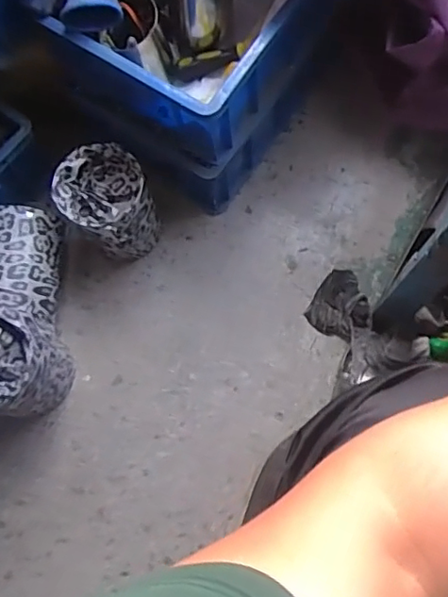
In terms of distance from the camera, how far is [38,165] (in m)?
0.867

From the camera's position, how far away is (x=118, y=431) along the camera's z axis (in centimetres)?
84.5

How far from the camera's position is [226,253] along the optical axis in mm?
903

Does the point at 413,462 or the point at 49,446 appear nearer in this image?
the point at 413,462

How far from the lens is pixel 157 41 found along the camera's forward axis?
2.361ft

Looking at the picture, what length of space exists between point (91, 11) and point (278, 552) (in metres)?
0.670

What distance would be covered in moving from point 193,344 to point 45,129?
1.276 feet

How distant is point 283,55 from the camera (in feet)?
2.431

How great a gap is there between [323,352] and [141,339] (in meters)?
0.274

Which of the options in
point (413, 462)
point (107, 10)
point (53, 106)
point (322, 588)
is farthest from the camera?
point (53, 106)

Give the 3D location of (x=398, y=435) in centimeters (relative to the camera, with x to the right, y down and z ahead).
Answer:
(9.3, 7.1, 30.5)

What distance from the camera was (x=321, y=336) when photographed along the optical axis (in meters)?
0.852

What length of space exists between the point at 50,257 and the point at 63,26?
0.314 m

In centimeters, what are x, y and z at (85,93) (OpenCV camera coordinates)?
(-20.4, -30.2, 82.4)

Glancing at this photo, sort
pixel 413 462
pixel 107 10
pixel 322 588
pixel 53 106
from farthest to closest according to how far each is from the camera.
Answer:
pixel 53 106 → pixel 107 10 → pixel 413 462 → pixel 322 588

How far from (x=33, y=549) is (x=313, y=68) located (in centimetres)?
83.2

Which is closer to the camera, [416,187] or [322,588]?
[322,588]

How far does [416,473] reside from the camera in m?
0.285

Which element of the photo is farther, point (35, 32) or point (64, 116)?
point (64, 116)

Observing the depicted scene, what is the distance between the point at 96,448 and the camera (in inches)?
33.30

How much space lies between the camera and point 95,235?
2.525 feet

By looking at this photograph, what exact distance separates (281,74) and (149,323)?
418 millimetres

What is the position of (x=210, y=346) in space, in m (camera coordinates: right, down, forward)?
(-0.019, 0.070, 0.870)
